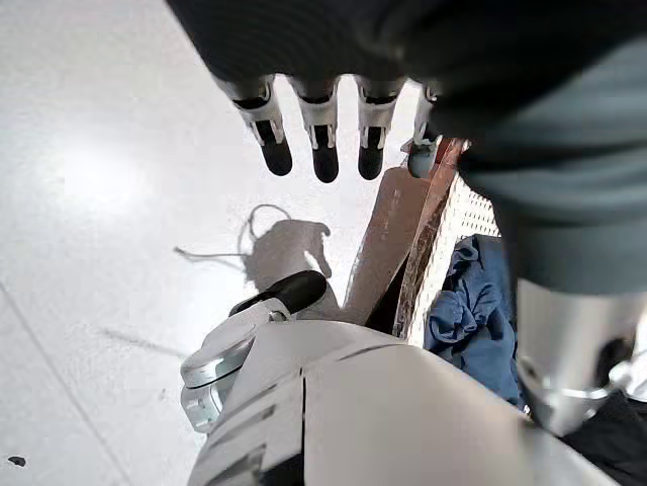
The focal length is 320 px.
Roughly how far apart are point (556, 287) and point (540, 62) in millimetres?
42

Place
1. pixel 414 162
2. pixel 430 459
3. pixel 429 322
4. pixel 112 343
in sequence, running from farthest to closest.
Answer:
1. pixel 112 343
2. pixel 429 322
3. pixel 414 162
4. pixel 430 459

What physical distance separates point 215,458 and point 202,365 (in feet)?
0.618

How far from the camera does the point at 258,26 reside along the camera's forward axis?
6.8 centimetres

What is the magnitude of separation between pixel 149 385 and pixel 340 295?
15.37 inches

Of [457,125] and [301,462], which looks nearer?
[457,125]

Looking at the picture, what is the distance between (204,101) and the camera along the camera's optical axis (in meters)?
0.605

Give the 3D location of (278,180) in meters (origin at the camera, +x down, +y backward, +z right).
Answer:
(-0.158, -0.622, -0.102)

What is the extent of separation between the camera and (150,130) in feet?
1.947

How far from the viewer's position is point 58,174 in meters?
0.573

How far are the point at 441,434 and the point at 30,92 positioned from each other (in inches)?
32.50

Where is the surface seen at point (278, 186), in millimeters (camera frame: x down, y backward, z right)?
(-146, -622, -102)

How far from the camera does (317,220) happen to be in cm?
63.4

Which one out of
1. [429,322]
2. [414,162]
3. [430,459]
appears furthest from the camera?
[429,322]

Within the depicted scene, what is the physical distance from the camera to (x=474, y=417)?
89 mm

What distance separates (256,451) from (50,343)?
0.677m

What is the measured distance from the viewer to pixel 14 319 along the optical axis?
55.7 centimetres

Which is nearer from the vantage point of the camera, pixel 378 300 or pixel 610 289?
pixel 610 289

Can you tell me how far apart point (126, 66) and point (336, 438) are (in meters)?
0.751

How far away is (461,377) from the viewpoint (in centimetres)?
11.0

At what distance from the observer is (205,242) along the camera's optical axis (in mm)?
604

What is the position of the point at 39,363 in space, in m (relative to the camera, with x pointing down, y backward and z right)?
(0.182, -0.561, -0.516)

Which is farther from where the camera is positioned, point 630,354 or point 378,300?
point 378,300
